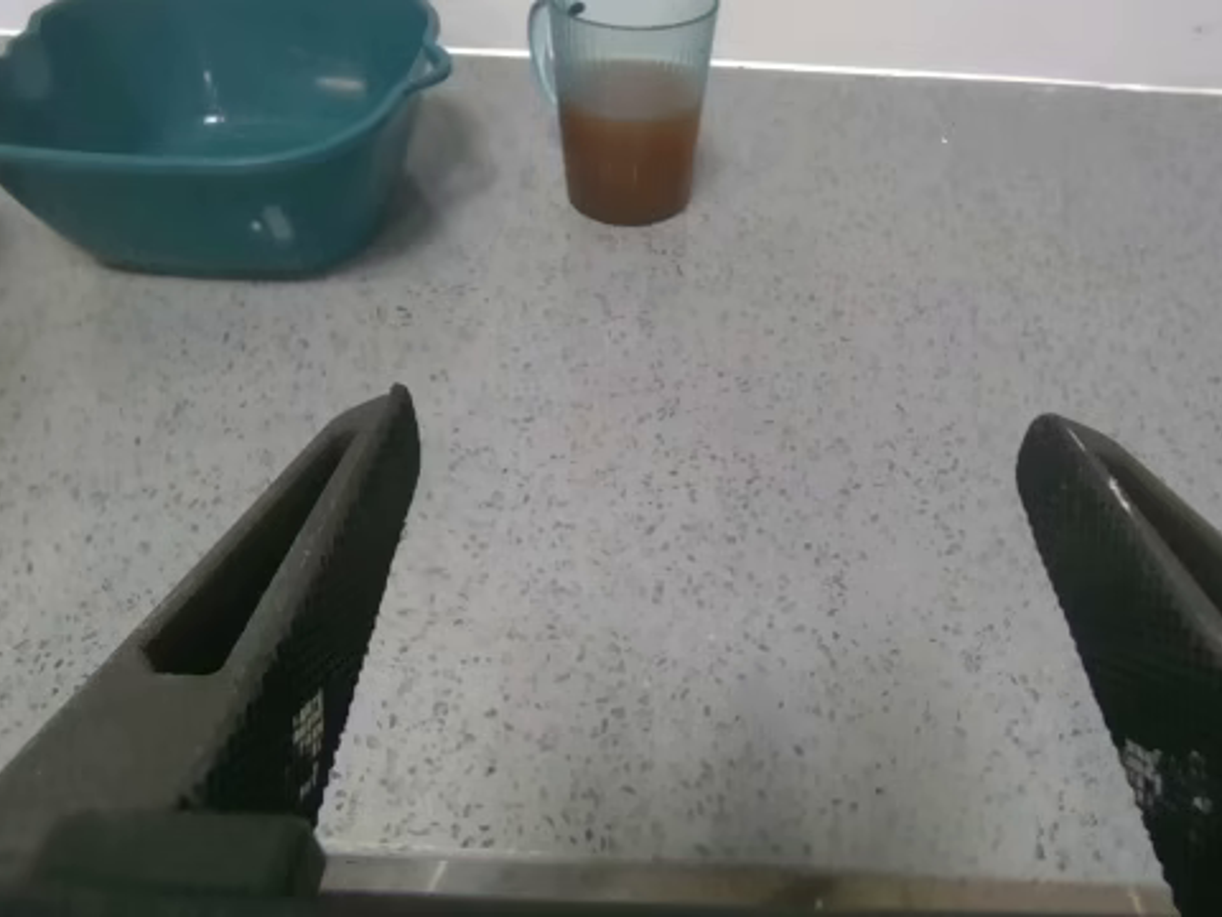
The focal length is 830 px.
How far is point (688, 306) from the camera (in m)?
0.412
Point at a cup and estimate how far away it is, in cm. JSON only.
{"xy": [619, 49], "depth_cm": 38.4}
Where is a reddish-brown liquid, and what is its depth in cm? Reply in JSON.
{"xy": [632, 105], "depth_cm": 40.4}
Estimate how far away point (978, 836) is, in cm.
24.2
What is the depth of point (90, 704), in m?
0.072
